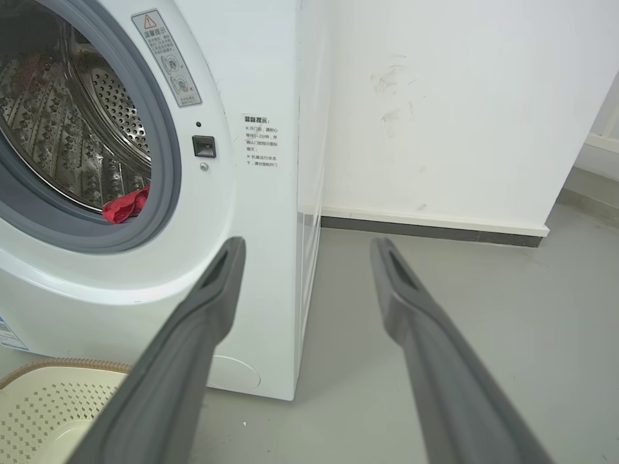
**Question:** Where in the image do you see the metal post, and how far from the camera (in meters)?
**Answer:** not found

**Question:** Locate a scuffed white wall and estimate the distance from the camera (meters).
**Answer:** <440, 96>, 0.79 m

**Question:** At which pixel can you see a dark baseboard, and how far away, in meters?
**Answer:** <433, 229>, 1.00 m

